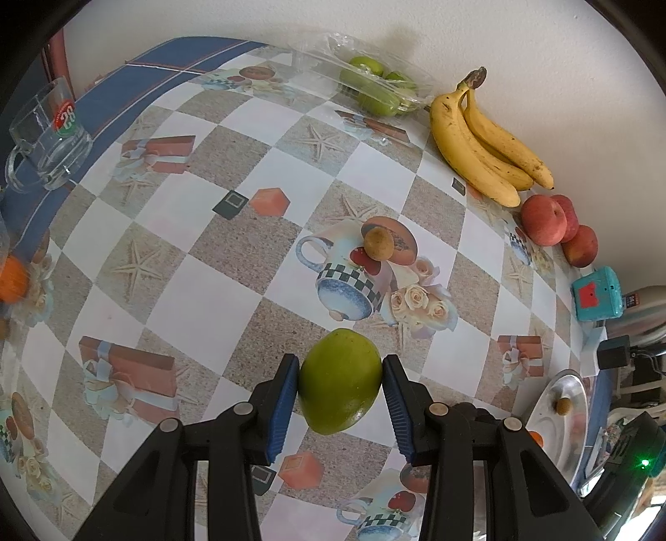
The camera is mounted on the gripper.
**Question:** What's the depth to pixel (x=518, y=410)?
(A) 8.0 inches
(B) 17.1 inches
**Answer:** A

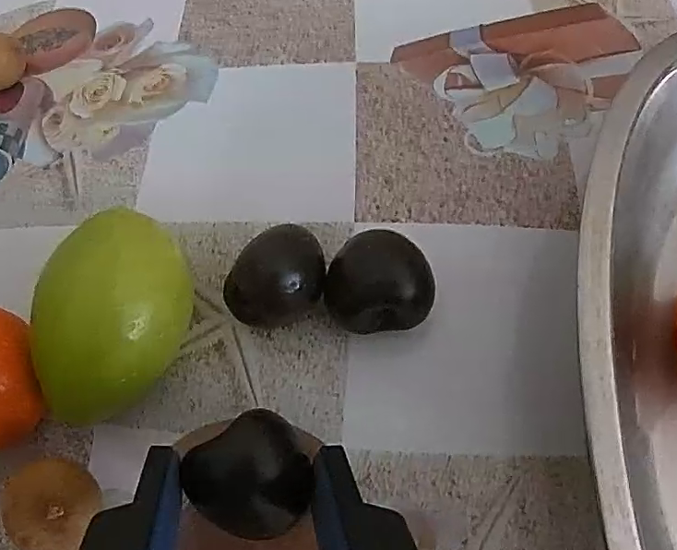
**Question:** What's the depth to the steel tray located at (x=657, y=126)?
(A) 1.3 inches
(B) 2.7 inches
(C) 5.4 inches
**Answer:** C

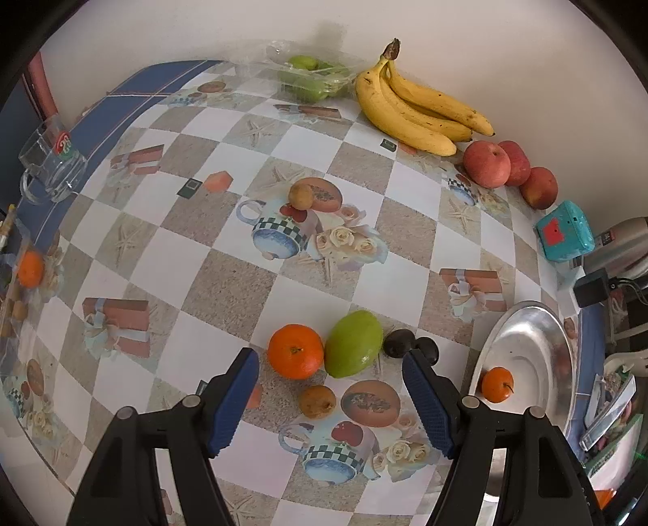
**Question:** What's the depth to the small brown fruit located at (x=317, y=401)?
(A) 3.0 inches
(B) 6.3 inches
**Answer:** B

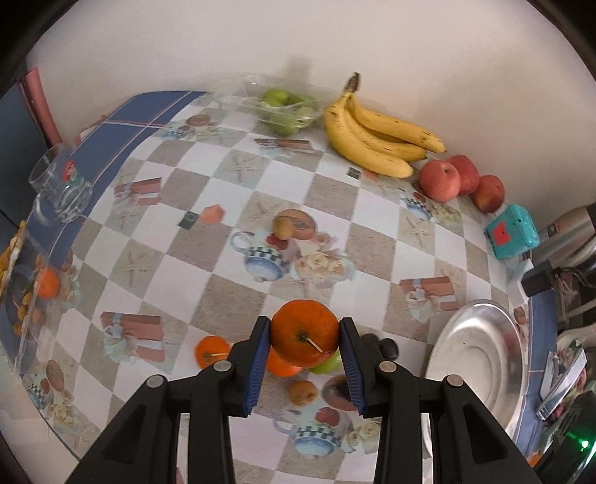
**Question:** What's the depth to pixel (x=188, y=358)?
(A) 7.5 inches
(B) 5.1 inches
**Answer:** A

